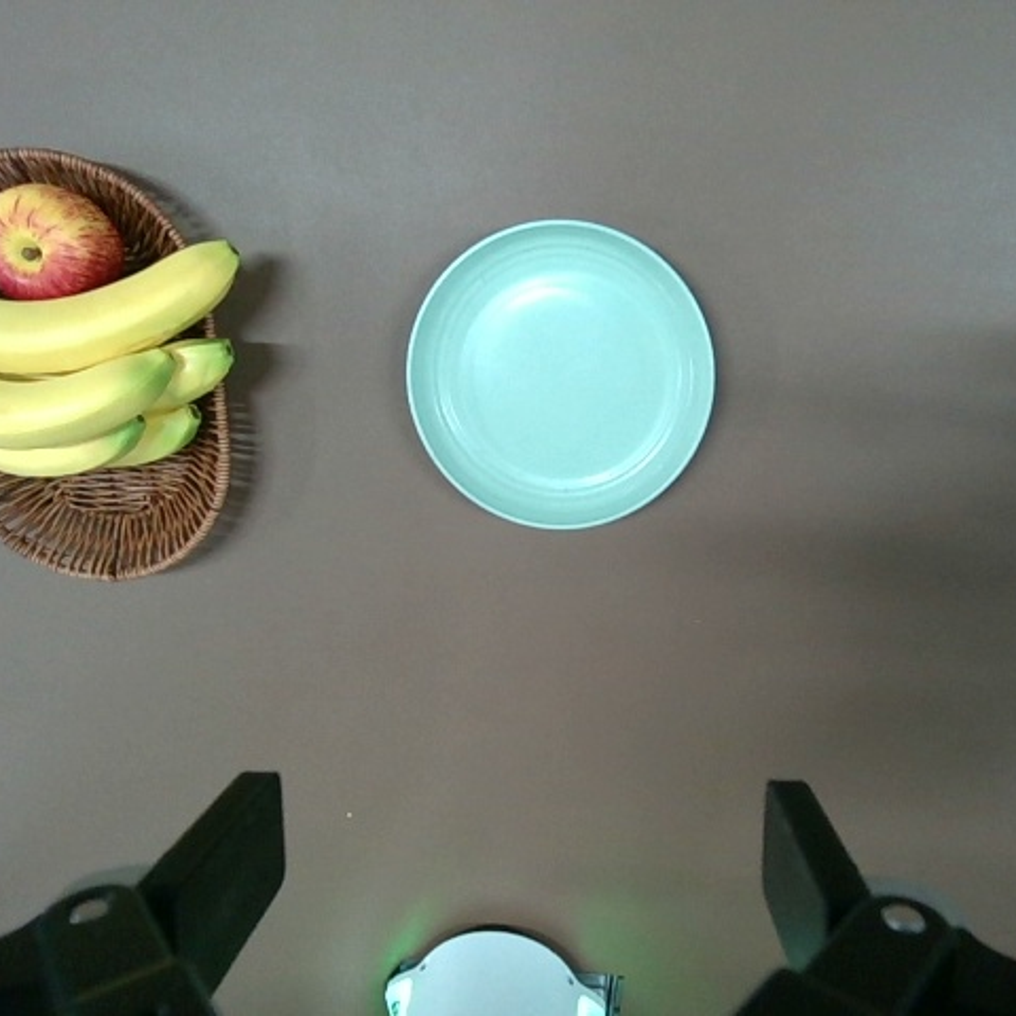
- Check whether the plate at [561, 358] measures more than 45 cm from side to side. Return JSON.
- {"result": false}
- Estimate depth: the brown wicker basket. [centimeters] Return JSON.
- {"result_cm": 58.5}
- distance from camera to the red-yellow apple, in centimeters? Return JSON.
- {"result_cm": 47.0}
